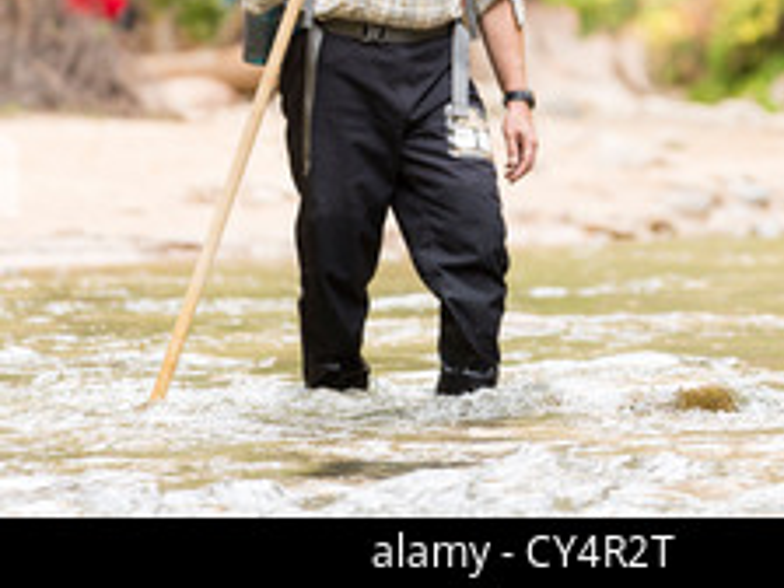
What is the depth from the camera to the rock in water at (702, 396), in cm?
1226.6
